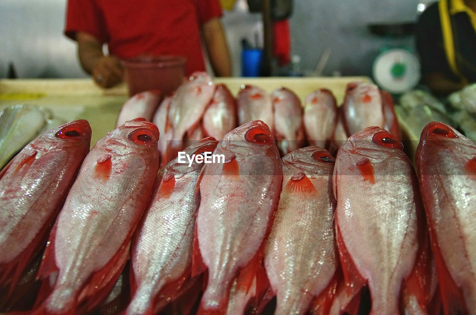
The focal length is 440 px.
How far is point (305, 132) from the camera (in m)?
1.033
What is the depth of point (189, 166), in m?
0.753
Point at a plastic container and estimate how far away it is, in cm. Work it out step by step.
Pixel: (154, 73)
Edge pixels: (125, 76), (185, 70)
Apparent size = sqrt((185 - 125)^2 + (76 - 70)^2) = 60 px
True size: about 15.9 cm
Depth = focal length * true size / apparent size = 440 * 15.9 / 60 = 116.6 cm
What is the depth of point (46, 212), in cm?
68.8
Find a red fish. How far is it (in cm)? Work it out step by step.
Pixel: (188, 108)
Edge pixels: (166, 161), (203, 73)
Apparent size = sqrt((203 - 166)^2 + (161 - 73)^2) = 95 px
True size: about 22.4 cm
Depth = focal length * true size / apparent size = 440 * 22.4 / 95 = 103.7 cm
